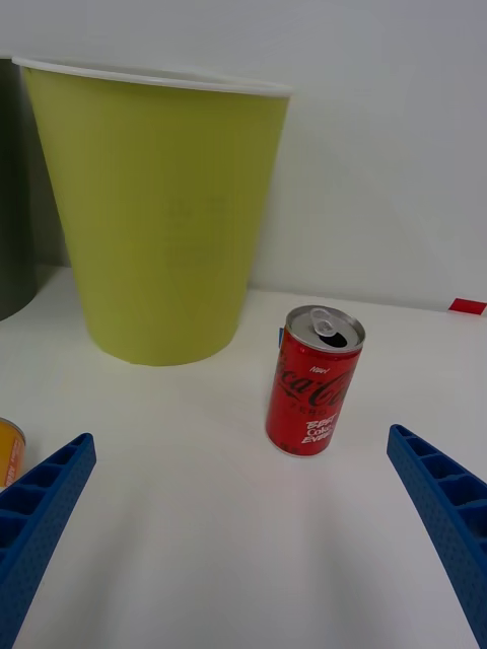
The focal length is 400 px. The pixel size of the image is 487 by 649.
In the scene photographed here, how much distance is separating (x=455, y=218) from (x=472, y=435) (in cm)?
25.5

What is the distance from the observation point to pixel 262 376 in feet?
1.221

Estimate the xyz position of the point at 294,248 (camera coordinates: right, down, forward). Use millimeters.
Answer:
(64, -94, 488)

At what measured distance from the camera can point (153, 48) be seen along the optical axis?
380mm

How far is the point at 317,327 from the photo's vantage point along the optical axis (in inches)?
10.21

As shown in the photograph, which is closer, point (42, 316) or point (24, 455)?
point (24, 455)

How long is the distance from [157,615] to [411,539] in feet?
0.530

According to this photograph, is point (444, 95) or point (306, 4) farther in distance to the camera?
point (444, 95)

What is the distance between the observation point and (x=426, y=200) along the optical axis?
17.65 inches

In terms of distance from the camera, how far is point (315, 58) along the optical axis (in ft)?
1.244

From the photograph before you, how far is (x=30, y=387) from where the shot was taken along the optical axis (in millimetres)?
328

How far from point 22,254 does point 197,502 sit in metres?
0.305

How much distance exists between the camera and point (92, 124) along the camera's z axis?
9.52 inches

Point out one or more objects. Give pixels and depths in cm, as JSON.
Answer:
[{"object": "small red can", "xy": [312, 383], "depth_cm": 25.5}, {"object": "light green bin", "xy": [163, 203], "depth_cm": 27.3}]

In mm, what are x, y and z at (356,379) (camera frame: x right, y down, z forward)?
(110, 52, 383)

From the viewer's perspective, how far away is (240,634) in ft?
0.664

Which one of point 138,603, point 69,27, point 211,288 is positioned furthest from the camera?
point 69,27

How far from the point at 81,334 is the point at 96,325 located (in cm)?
4.5
